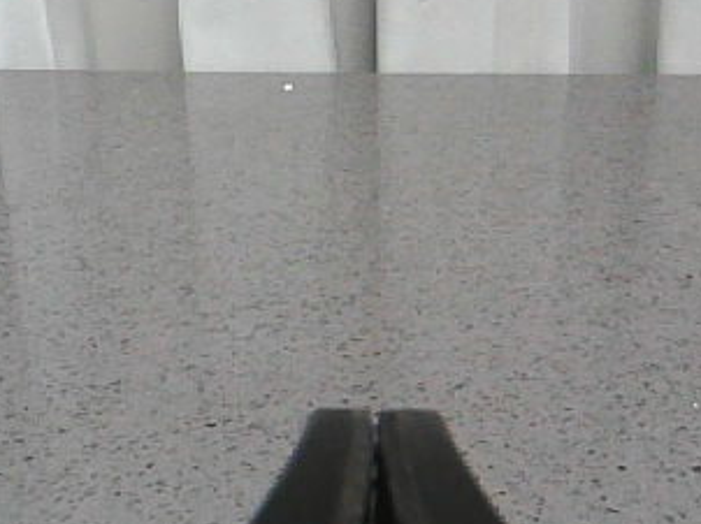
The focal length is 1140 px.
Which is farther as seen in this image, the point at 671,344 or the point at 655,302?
the point at 655,302

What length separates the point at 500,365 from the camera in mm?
394

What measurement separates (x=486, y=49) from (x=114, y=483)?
18.60 inches

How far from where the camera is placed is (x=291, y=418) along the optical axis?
364 mm

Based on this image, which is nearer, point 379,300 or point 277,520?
point 277,520

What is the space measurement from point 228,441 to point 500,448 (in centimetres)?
8.3

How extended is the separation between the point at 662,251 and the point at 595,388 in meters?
0.120

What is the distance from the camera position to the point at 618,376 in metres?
0.386

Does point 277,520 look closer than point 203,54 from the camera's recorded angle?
Yes

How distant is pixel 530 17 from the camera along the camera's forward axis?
2.373 ft

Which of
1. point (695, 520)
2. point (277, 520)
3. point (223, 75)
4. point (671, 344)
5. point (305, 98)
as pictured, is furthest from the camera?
point (223, 75)

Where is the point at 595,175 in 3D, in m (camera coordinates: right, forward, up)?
(0.122, 0.564, 0.043)

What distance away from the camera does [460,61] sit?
738 mm

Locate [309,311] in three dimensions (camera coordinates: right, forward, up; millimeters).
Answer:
(-15, 434, -19)

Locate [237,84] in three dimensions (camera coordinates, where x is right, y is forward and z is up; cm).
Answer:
(-7.1, 72.0, 11.2)

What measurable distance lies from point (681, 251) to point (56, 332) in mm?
255

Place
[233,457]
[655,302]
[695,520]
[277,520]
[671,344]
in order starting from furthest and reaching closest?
[655,302] > [671,344] > [233,457] > [695,520] > [277,520]

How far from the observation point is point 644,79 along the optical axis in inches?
28.20

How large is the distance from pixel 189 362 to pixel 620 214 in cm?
22.2

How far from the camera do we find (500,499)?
325 millimetres

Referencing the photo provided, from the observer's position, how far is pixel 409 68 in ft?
2.441

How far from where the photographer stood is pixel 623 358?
0.398m

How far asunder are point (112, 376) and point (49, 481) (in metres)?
0.060
